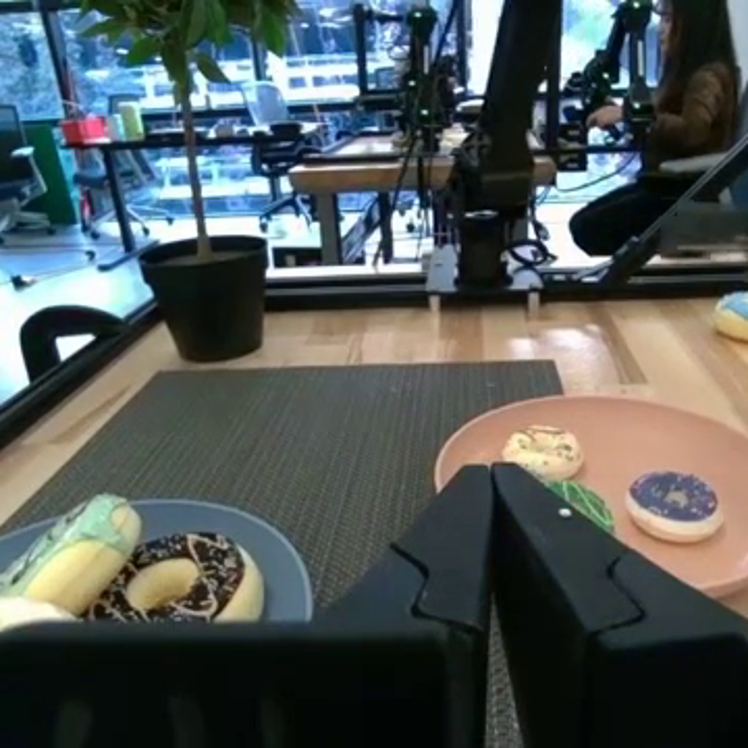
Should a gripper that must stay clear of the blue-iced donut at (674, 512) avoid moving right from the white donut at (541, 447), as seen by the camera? yes
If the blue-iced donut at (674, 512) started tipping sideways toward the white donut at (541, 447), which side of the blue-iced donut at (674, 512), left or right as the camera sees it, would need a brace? left
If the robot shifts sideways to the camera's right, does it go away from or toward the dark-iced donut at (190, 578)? away from
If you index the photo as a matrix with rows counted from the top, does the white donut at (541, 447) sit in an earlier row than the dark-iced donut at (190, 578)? yes
